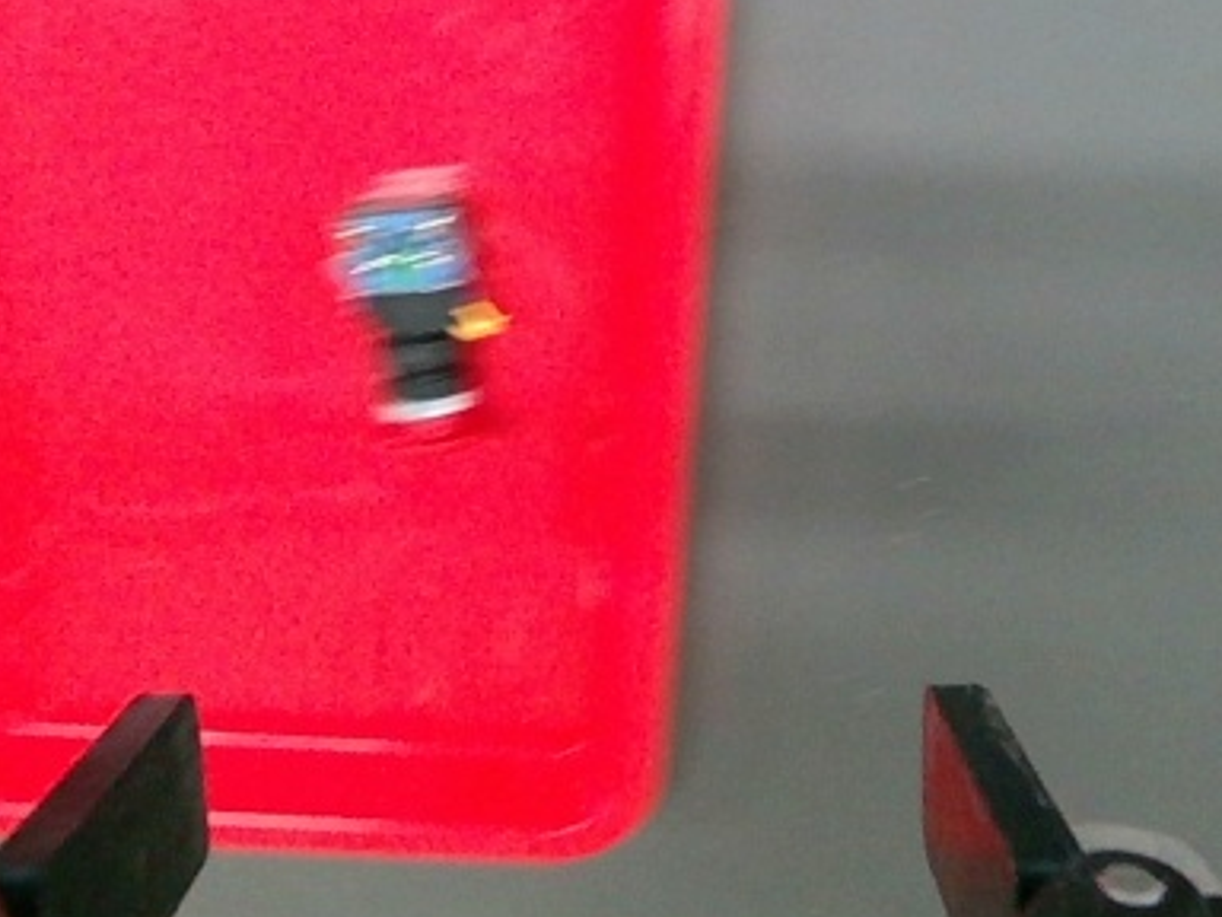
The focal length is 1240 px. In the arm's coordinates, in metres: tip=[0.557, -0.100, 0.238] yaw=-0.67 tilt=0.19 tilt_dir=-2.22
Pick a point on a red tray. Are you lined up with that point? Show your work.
Red tray: pixel (97, 81)
Spot straight below the gripper: (610, 288)
Error right in the picture ~ -0.155 m
Error up in the picture ~ 0.069 m
Picture right, in the arm's axes = (cos(yaw), sin(yaw)) = (cos(-0.67), sin(-0.67)) = (0.784, -0.621)
Picture up, in the arm's axes = (-sin(yaw), cos(yaw)) = (0.621, 0.784)
Move = error right * picture right + error up * picture up = -0.155 * (0.784, -0.621) + 0.069 * (0.621, 0.784) = (-0.079, 0.150) m
New position = tip + move = (0.557, -0.100) + (-0.079, 0.150) = (0.478, 0.050) m
Length of the move = sqrt((-0.079)**2 + 0.150**2) = 0.170 m
Lined up (within 0.02 m)? 0.170 >= 0.02, so no
